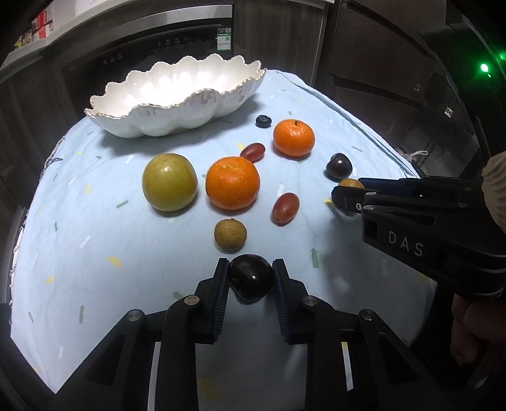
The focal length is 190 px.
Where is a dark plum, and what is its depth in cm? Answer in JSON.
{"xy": [251, 281], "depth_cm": 10.5}
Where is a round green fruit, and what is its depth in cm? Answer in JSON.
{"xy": [169, 181], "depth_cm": 13.3}
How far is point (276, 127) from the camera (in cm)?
19.3
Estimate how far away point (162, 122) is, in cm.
17.5
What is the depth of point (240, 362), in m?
0.094
